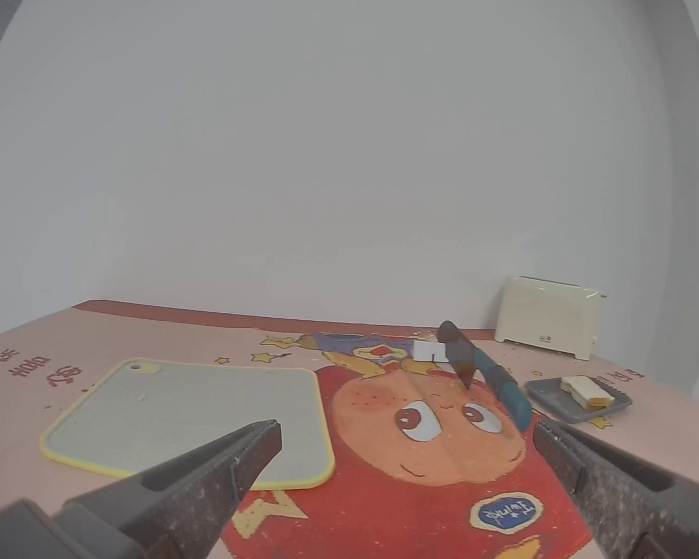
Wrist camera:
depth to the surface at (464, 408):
29.7 cm
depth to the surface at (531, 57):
59.5 cm
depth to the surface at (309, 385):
33.5 cm
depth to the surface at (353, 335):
55.1 cm
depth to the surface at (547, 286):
51.7 cm
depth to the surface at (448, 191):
63.1 cm
